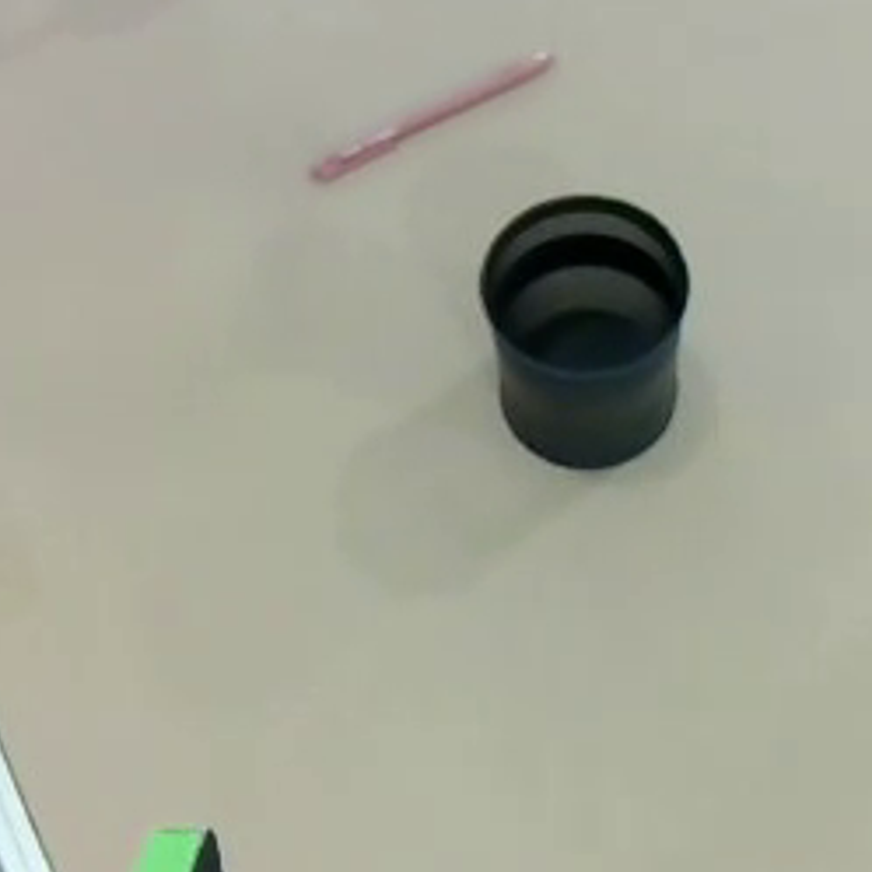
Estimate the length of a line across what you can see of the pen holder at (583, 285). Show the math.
Real size ≈ 12.0 cm
Edge pixels: (584, 197), (584, 467)
Size in pixels = 467 − 197 = 270 px
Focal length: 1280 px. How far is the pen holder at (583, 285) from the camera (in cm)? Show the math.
Depth = focal length × real size ÷ size in pixels = 1280 × 12.0 ÷ 270 = 56.9 cm
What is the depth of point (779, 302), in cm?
59.9
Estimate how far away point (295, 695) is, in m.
0.542
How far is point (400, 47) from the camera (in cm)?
66.5
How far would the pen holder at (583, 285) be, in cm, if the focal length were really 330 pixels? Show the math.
Depth = focal length × real size ÷ size in pixels = 330 × 12.0 ÷ 270 = 14.7 cm
